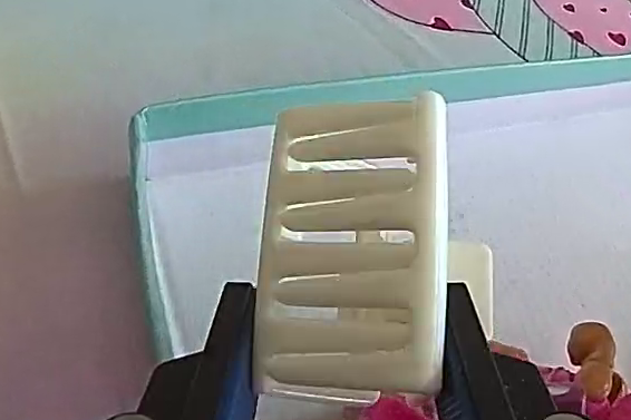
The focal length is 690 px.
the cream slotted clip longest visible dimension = 4.8 centimetres
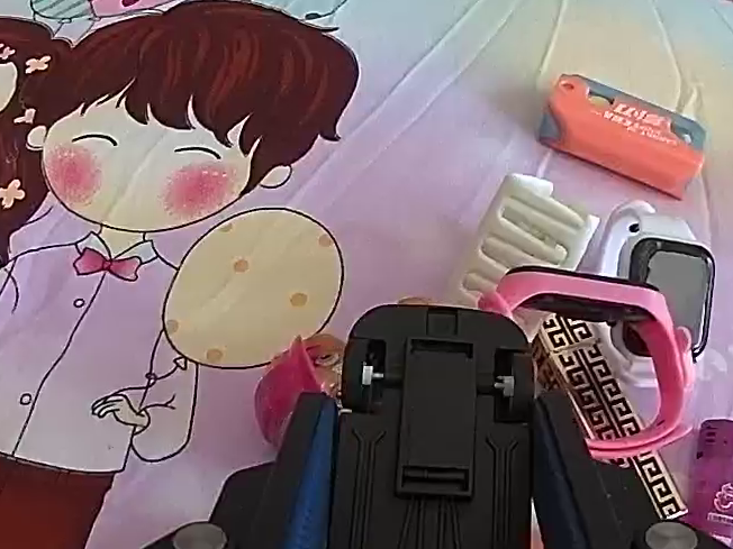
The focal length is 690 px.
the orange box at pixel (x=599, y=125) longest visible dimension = 6.8 centimetres
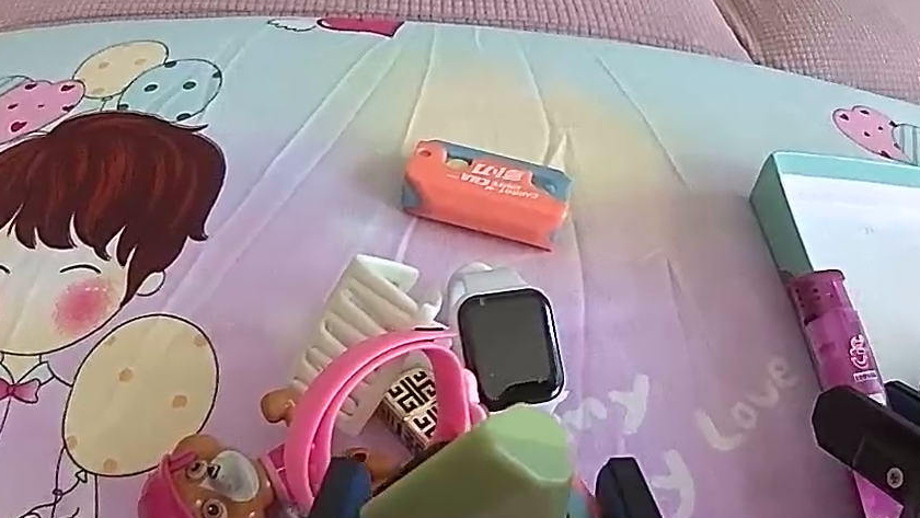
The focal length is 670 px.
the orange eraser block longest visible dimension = 6.8 centimetres
